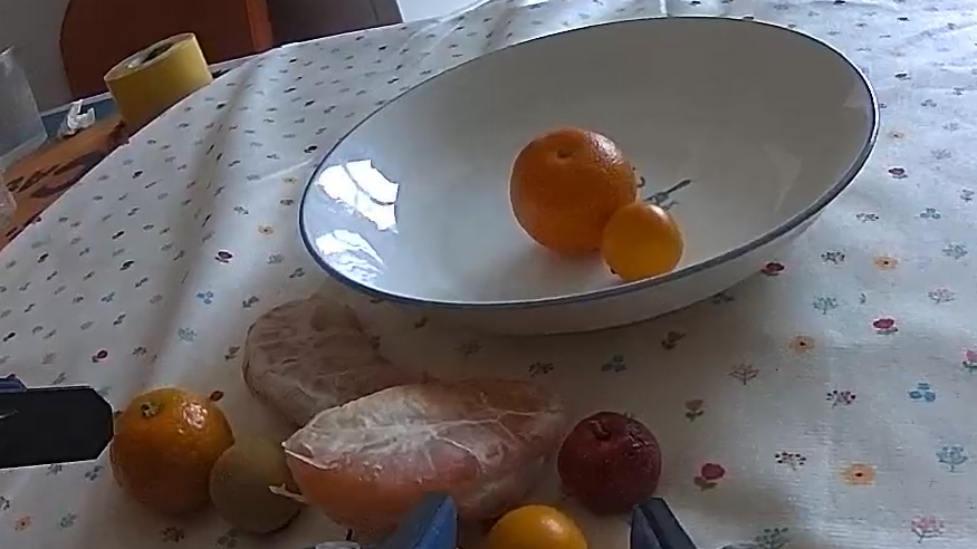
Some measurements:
1. Suppose a cable pulls the red fruit at (606, 454) and the yellow tape roll toward the lens at the same speed. Does the red fruit at (606, 454) arrive first?
yes
2. Treating the image as a 2D array with row 0 at the bottom, is the red fruit at (606, 454) in a higher-numbered row than the yellow tape roll?
no
3. Would shifting the red fruit at (606, 454) to the left, in the camera's view, reduce its clearance from the yellow tape roll?
yes
4. When the yellow tape roll and the red fruit at (606, 454) are slid together sideways, which edge of the yellow tape roll makes contact, right or left?
right
5. Treating the image as a 2D array with row 0 at the bottom, is the red fruit at (606, 454) in a lower-numbered row than the yellow tape roll?
yes
